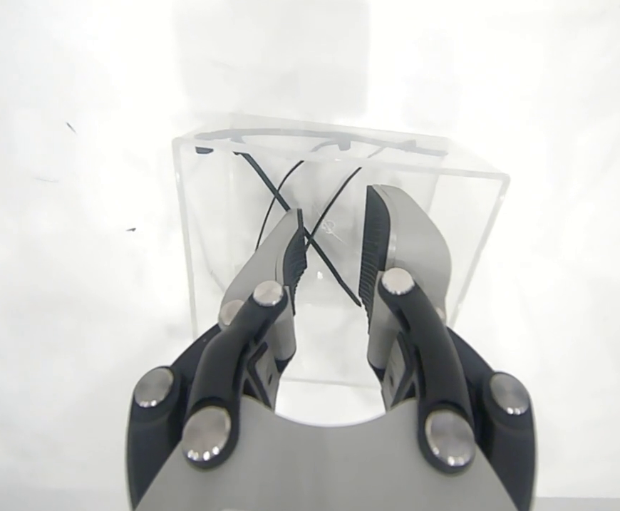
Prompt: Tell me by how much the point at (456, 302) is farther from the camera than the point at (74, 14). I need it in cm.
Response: 6.0 cm

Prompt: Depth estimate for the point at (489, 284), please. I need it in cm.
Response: 15.5 cm

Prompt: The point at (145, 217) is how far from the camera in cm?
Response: 14.6 cm

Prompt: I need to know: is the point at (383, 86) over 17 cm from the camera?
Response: nope

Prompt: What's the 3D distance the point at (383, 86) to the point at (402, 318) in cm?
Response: 8.2 cm

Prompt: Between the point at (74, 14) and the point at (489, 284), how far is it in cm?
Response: 20.1 cm

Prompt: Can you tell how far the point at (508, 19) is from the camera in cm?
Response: 9.2 cm

